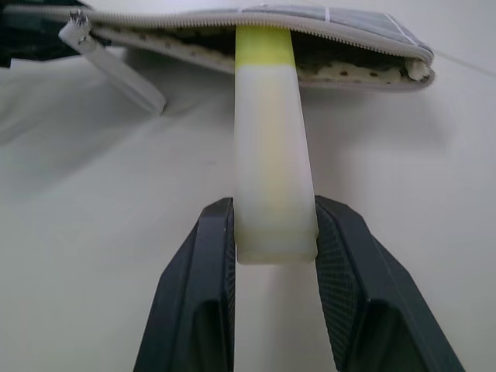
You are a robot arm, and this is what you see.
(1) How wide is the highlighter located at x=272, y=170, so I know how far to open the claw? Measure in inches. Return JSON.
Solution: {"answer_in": 0.9}
